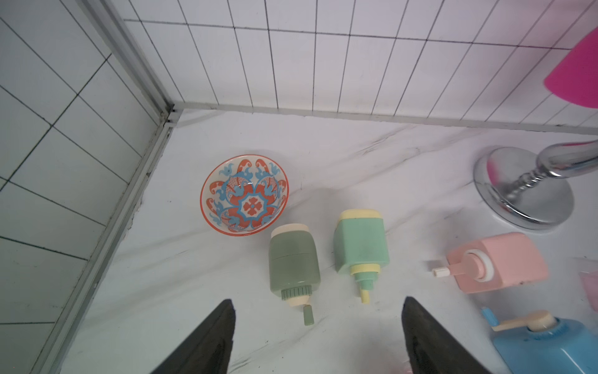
Question: How far laterally do the gripper fingers have to travel to be aligned with the patterned bowl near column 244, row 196? Round it.
Answer: For the patterned bowl: 10cm left.

